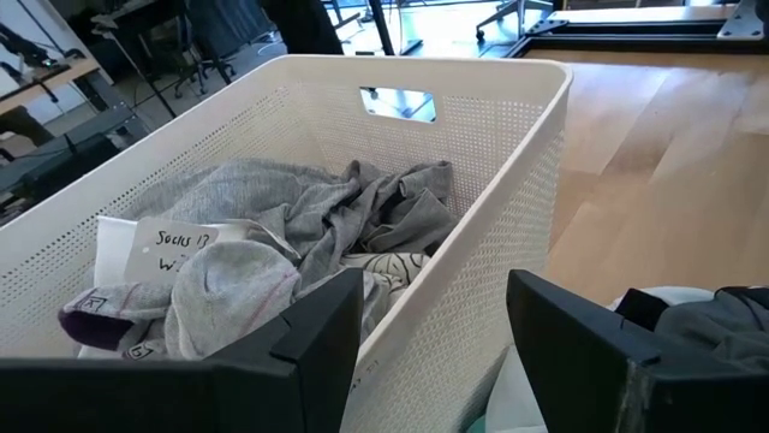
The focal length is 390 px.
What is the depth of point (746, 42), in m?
0.54
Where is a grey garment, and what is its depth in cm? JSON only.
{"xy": [722, 325], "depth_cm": 22.9}
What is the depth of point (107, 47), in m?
3.54
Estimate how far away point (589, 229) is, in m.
0.40
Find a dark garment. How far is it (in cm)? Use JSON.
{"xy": [19, 124], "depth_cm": 229.7}
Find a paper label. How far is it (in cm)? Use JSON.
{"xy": [170, 241], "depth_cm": 21.3}
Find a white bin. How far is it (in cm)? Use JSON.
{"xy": [290, 116], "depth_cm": 39.8}
